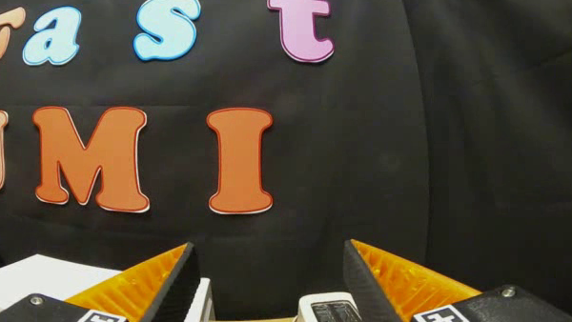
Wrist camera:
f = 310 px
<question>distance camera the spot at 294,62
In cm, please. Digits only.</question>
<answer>79.1</answer>
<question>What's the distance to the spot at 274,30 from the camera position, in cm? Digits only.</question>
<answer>78.2</answer>
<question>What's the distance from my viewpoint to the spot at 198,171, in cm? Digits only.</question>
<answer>73.9</answer>
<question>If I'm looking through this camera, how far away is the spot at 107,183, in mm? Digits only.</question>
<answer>693</answer>
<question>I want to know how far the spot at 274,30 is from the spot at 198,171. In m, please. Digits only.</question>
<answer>0.486</answer>
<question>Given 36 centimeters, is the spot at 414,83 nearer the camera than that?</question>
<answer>No</answer>
